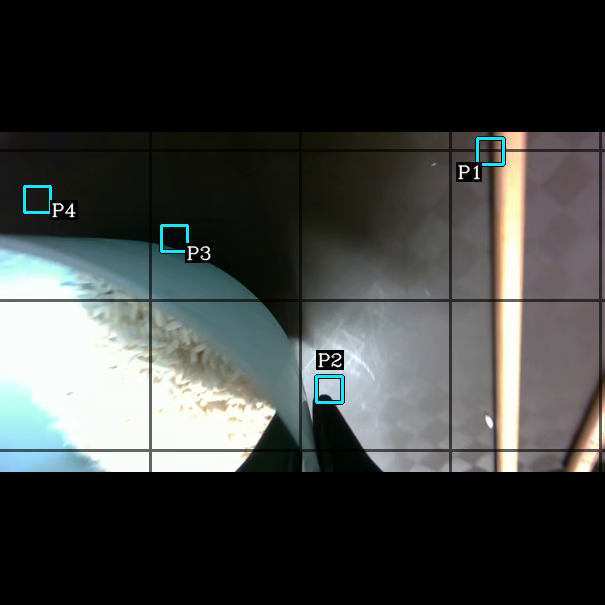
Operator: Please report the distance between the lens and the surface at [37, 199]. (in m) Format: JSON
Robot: {"result_m": 0.089}
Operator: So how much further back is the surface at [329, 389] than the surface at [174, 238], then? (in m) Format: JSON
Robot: {"result_m": 0.027}
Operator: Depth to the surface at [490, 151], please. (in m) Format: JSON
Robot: {"result_m": 0.091}
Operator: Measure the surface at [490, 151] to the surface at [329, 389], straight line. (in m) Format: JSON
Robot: {"result_m": 0.097}
